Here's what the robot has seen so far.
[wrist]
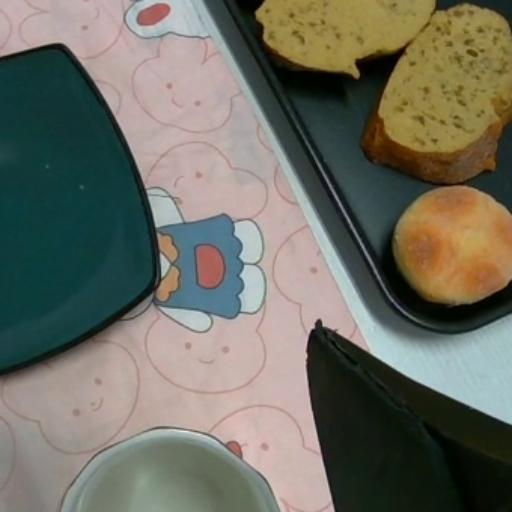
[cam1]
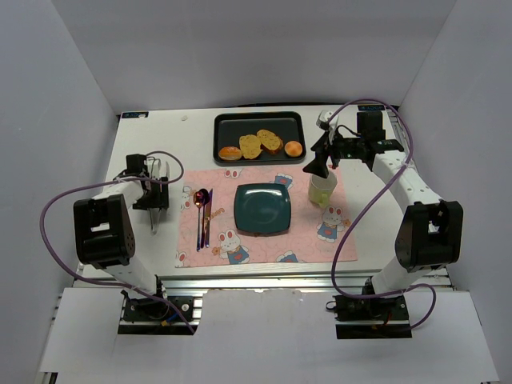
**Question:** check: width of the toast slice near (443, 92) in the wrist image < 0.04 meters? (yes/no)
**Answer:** no

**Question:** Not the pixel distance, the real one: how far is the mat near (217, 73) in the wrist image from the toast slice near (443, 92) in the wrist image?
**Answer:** Just about 0.135 meters.

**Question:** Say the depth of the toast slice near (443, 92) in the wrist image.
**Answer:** I'd say 0.343 meters.

